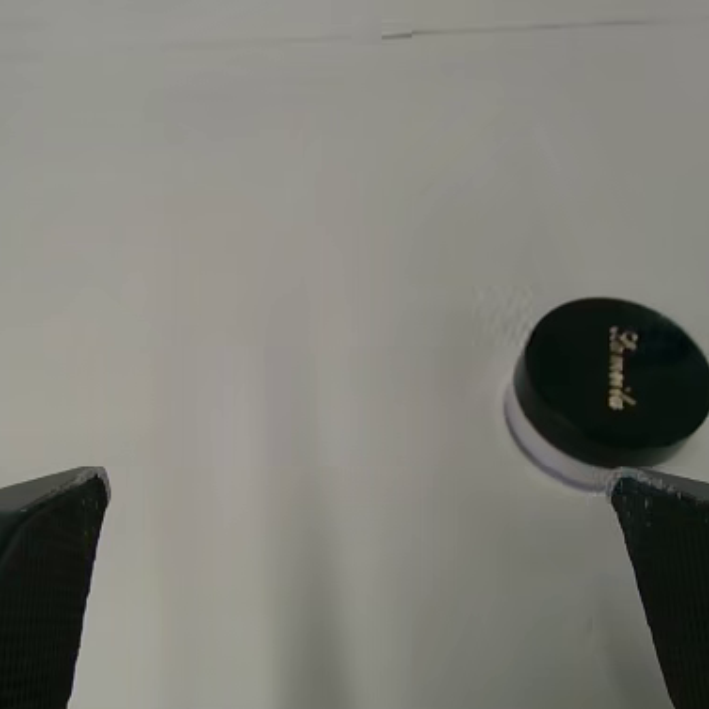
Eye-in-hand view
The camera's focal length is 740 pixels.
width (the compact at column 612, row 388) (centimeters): 6
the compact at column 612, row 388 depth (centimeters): 21
